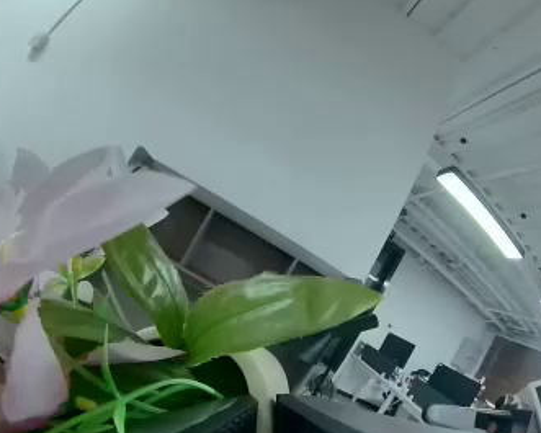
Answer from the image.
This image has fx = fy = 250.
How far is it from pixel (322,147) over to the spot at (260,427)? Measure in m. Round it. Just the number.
1.0
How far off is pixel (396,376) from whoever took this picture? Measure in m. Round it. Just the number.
2.5
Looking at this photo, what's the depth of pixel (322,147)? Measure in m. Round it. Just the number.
1.0
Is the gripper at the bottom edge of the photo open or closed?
The gripper appears to be nearly closed, with a thin cream-coloured object between its dark fingers.
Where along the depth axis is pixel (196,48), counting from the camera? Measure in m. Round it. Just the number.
1.0
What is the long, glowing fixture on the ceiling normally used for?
Lighting the room
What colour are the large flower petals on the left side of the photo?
Pale pink
